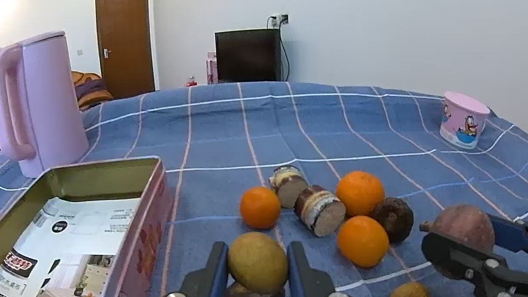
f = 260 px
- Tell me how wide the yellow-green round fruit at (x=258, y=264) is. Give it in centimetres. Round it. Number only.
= 3
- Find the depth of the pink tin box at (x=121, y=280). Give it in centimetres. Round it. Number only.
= 13
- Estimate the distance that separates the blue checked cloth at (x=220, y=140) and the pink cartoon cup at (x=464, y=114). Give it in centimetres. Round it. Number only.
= 43
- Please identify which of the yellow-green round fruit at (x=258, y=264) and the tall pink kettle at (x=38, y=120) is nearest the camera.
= yellow-green round fruit
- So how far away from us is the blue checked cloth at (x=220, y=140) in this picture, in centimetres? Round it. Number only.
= 38
